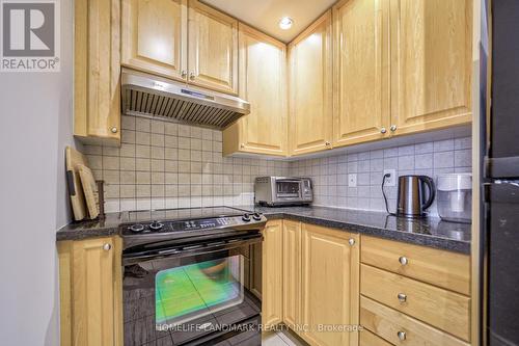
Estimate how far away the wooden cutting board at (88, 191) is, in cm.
112.2
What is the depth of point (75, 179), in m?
1.066
